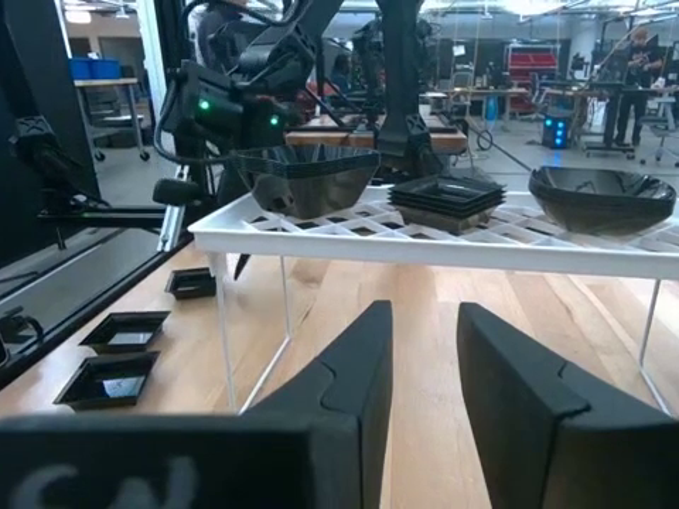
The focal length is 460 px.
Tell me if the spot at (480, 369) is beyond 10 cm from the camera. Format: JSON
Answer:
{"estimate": false}
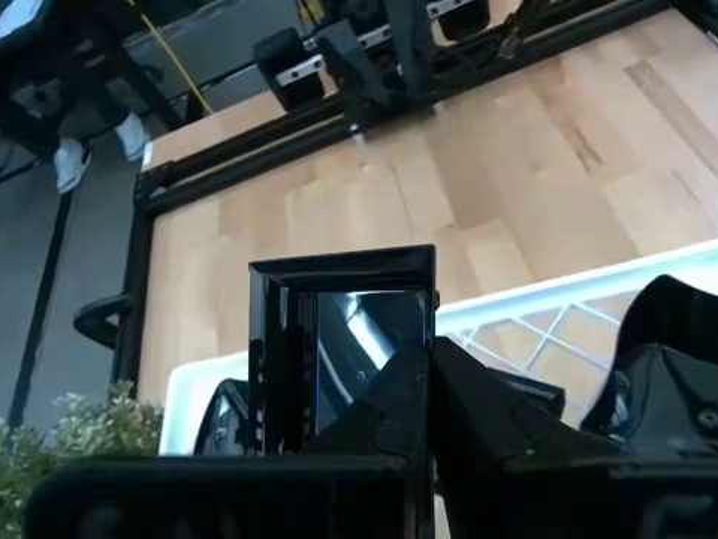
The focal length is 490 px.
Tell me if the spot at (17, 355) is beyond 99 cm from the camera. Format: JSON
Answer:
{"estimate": true}
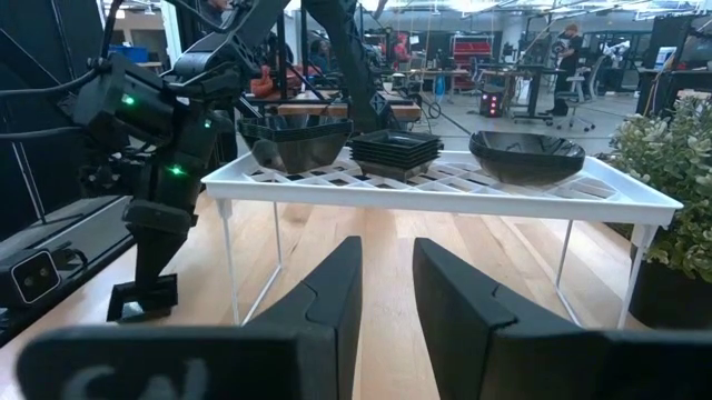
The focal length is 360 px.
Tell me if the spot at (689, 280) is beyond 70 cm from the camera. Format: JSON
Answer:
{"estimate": false}
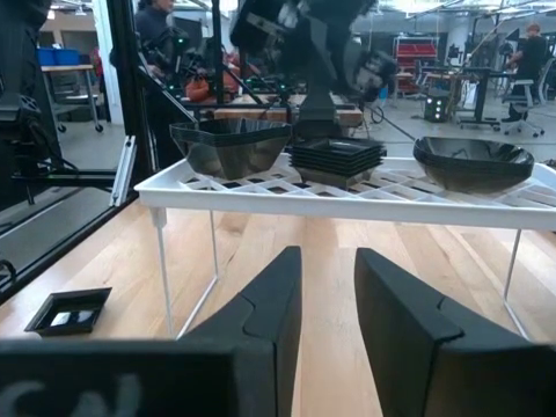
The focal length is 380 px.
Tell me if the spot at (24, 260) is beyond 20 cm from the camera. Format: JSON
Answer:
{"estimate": true}
